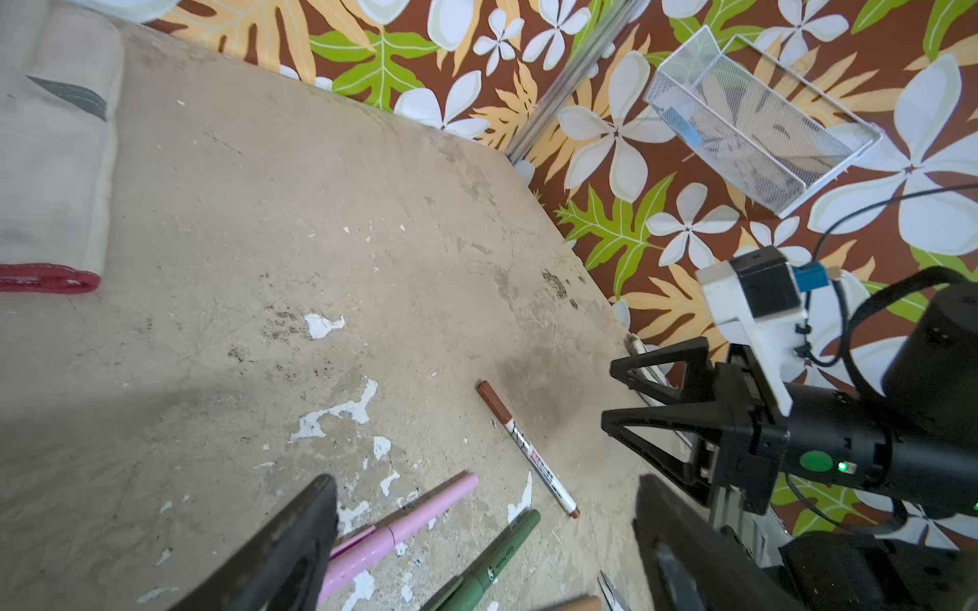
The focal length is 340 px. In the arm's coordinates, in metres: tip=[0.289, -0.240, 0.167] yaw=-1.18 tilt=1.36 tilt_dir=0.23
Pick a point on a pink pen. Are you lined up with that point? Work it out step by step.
Pink pen: at (361, 552)
Going straight down, the gripper lands at: (311, 594)
Gap right in the image ≈ 0.019 m
Gap up in the image ≈ 0.018 m
Image right, in the arm's axes = (cos(yaw), sin(yaw)) = (cos(-1.18), sin(-1.18)) = (0.381, -0.925)
Image up, in the arm's axes = (-sin(yaw), cos(yaw)) = (0.925, 0.381)
Move = gap right * image right + gap up * image up = 0.019 * (0.381, -0.925) + 0.018 * (0.925, 0.381) = (0.024, -0.011) m
New position = tip + move = (0.289, -0.240) + (0.024, -0.011) = (0.313, -0.251) m
Length of the move = sqrt(0.024^2 + (-0.011)^2) = 0.026 m
Lined up (within 0.02 m)? 0.026 >= 0.02, so no
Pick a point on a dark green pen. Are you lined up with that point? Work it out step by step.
Dark green pen: at (517, 529)
Going straight down, the gripper lands at: (311, 594)
Gap right in the image ≈ 0.141 m
Gap up in the image ≈ 0.050 m
Image right, in the arm's axes = (cos(yaw), sin(yaw)) = (cos(-1.18), sin(-1.18)) = (0.381, -0.925)
Image up, in the arm's axes = (-sin(yaw), cos(yaw)) = (0.925, 0.381)
Move = gap right * image right + gap up * image up = 0.141 * (0.381, -0.925) + 0.050 * (0.925, 0.381) = (0.100, -0.111) m
New position = tip + move = (0.289, -0.240) + (0.100, -0.111) = (0.389, -0.351) m
Length of the move = sqrt(0.100^2 + (-0.111)^2) = 0.149 m
Lined up (within 0.02 m)? 0.149 >= 0.02, so no
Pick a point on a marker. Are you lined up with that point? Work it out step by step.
Marker: at (487, 393)
Going straight down, the gripper lands at: (311, 594)
Gap right in the image ≈ 0.106 m
Gap up in the image ≈ 0.149 m
Image right, in the arm's axes = (cos(yaw), sin(yaw)) = (cos(-1.18), sin(-1.18)) = (0.381, -0.925)
Image up, in the arm's axes = (-sin(yaw), cos(yaw)) = (0.925, 0.381)
Move = gap right * image right + gap up * image up = 0.106 * (0.381, -0.925) + 0.149 * (0.925, 0.381) = (0.178, -0.041) m
New position = tip + move = (0.289, -0.240) + (0.178, -0.041) = (0.467, -0.281) m
Length of the move = sqrt(0.178^2 + (-0.041)^2) = 0.183 m
Lined up (within 0.02 m)? 0.183 >= 0.02, so no
